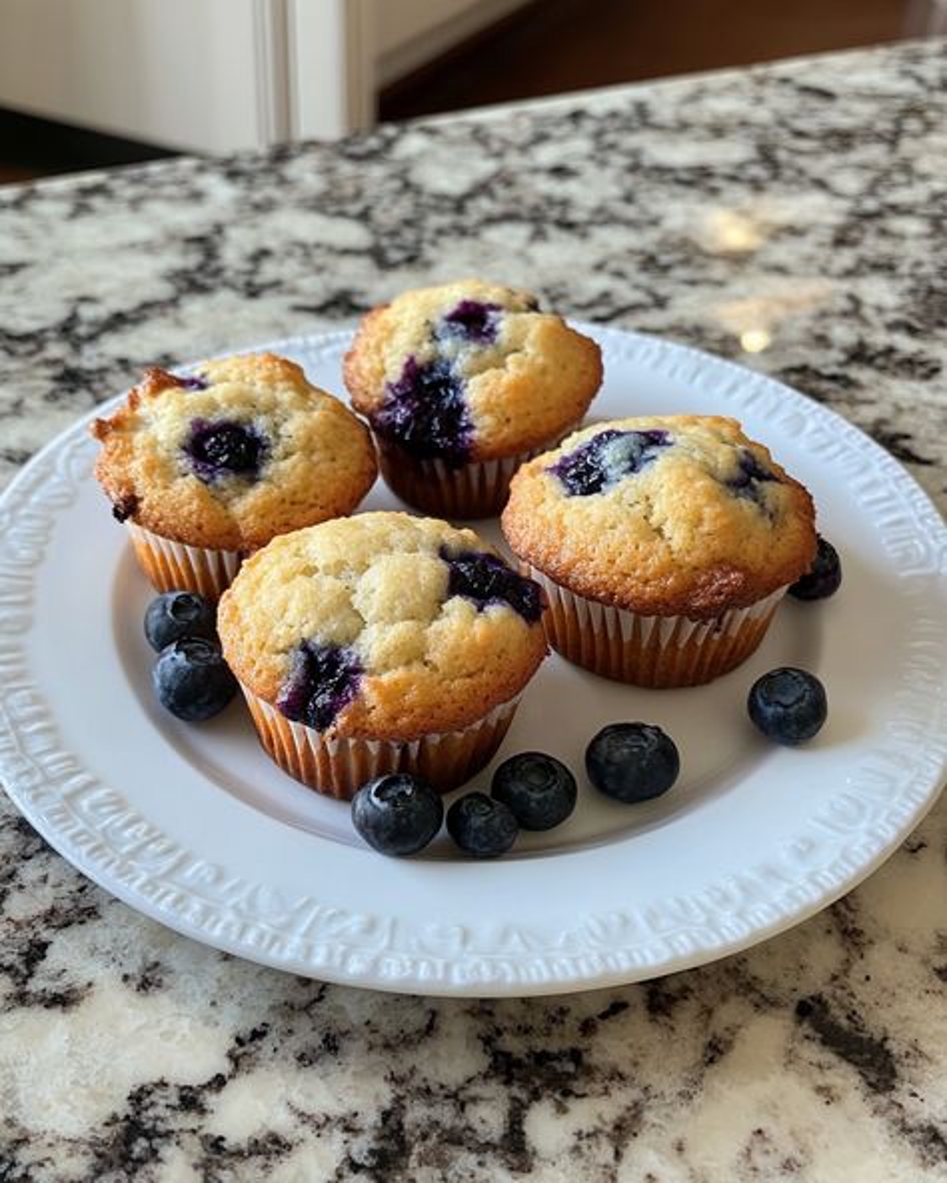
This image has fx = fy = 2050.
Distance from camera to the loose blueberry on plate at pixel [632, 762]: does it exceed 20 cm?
Yes.
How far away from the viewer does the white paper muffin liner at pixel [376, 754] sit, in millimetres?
429 mm.
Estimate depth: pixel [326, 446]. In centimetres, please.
48.7 cm.
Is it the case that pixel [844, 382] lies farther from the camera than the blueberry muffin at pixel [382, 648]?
Yes.
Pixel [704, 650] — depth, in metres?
0.463 m.
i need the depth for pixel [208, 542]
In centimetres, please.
47.1 cm.
